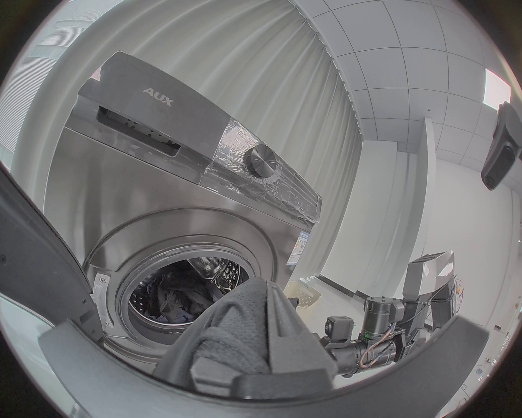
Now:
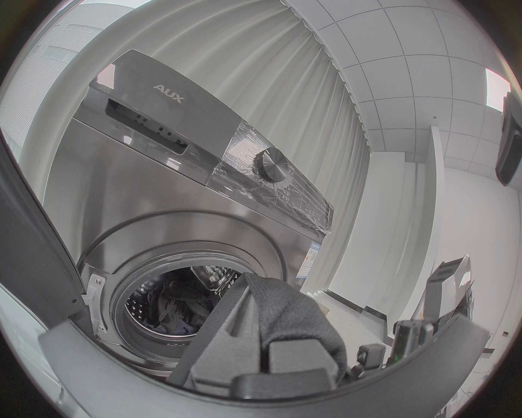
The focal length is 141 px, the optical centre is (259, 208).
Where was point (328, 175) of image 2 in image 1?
[319, 163]
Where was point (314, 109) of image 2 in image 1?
[306, 97]
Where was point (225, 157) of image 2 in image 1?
[215, 157]
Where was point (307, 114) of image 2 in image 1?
[299, 102]
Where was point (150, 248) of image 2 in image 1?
[150, 244]
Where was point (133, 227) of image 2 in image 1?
[133, 227]
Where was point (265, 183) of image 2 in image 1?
[254, 178]
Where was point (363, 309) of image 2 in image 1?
[354, 293]
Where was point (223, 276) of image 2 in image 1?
[217, 265]
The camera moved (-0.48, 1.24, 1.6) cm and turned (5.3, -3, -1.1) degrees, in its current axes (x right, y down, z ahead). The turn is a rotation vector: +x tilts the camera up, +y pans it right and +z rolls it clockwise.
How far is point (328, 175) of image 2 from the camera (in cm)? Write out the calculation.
In image 1: (319, 163)
Lens distortion: small
With the camera's turn undone = (319, 163) rotated by (-5.3, 3, 1.1) degrees = (327, 177)
Disparity in y = 177 − 175 = 2 px, too small to triangulate
Depth by eye ≈ 132.1 cm
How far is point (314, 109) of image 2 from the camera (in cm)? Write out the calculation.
In image 1: (306, 97)
Lens distortion: too large to triangulate
Depth by eye ≈ 102.7 cm
